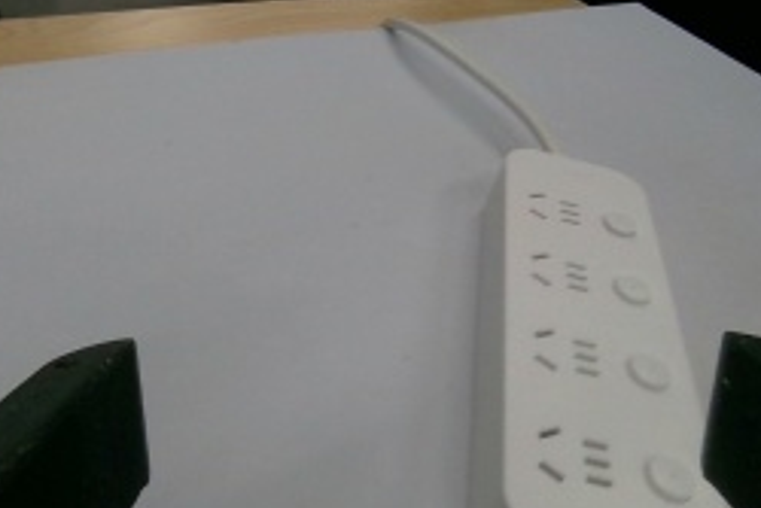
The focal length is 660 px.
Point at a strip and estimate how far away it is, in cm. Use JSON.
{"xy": [595, 387], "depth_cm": 21.3}
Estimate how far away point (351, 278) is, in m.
0.272
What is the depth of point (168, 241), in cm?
26.8
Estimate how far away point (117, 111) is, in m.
0.325
